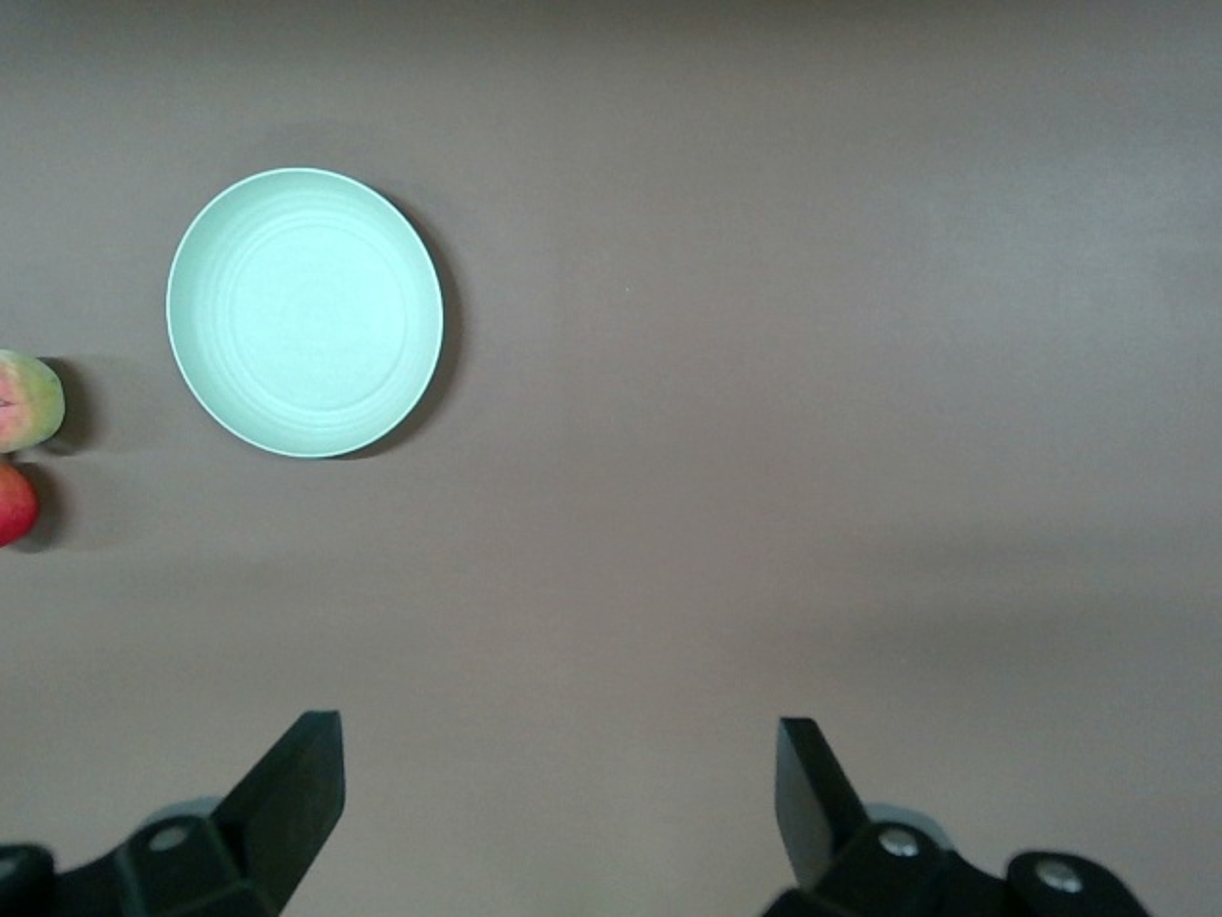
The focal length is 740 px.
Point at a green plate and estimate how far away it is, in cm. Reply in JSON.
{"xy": [308, 312], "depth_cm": 60.5}
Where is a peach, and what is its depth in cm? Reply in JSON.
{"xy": [25, 402], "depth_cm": 57.9}
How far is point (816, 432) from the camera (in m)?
0.59
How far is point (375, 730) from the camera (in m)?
0.65
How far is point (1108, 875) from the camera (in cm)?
9.6
